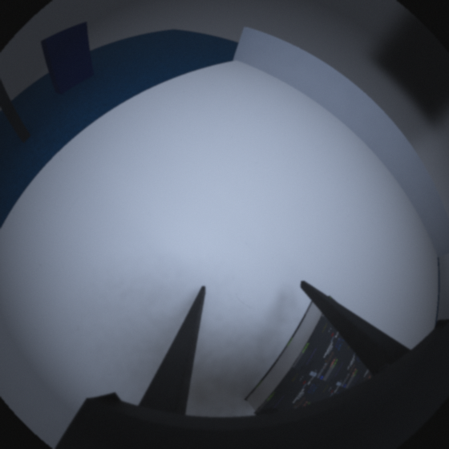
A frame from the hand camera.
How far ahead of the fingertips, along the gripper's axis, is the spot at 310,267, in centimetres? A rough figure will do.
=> 4
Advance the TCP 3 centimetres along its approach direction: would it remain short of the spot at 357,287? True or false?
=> true
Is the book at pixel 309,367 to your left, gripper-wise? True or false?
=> false
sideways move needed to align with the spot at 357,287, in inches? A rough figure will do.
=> 6 to the right
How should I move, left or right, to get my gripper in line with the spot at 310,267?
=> right
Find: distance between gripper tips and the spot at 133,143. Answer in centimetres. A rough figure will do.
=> 21
